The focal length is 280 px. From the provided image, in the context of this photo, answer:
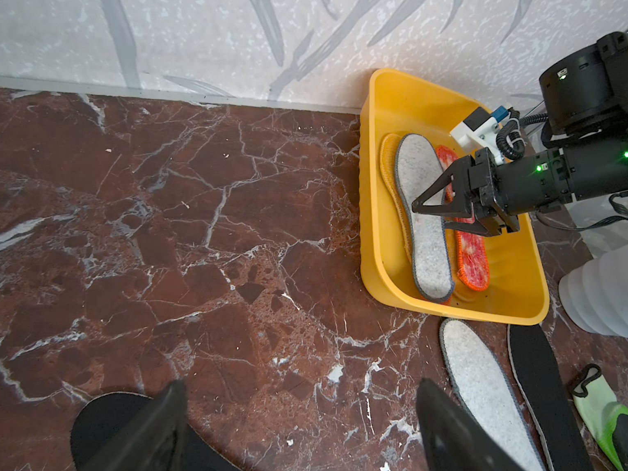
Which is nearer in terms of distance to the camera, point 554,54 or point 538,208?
point 538,208

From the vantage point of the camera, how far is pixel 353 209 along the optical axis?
0.41 metres

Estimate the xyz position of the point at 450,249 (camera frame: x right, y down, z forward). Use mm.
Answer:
(202, 19, 417)

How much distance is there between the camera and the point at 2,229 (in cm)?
26.3

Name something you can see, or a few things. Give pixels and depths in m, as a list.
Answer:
- yellow storage box [517,291]: 0.392 m
- grey felt insole [429,257]: 0.380 m
- yellow-orange insole [389,160]: 0.427 m
- red-white mottled insole [474,261]: 0.409 m

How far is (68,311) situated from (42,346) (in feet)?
0.11

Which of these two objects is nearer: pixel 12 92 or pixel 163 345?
pixel 163 345

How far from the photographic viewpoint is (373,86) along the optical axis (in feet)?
1.34

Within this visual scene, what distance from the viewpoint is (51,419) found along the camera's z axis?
0.736 feet

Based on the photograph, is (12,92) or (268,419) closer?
(268,419)

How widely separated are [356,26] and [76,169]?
1.318ft

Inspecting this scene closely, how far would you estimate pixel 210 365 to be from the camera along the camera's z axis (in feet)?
0.91

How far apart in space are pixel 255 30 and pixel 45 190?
0.31m

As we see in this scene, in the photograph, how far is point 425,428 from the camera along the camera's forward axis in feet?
0.29

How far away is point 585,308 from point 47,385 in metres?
0.68

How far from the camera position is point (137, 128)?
13.76 inches

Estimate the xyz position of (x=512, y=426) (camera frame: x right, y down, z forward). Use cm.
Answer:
(24.5, 22.1, 34.9)

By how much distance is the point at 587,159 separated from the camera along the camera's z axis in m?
0.27
